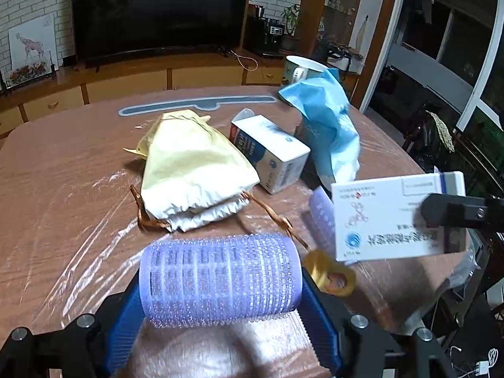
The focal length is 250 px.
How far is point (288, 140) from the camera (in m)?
0.237
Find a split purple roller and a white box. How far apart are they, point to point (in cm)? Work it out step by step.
Split purple roller: at (244, 277), depth: about 9.5 cm
White box: at (380, 221), depth: about 13.3 cm
Difference across the image: about 9.4 cm
Depth difference = 13.3 - 9.5 = 3.8 cm
Distance = sqrt(difference across the image^2 + depth difference^2) = sqrt(9.4^2 + 3.8^2) = 10.1 cm
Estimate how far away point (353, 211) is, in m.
0.143
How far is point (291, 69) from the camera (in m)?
0.359
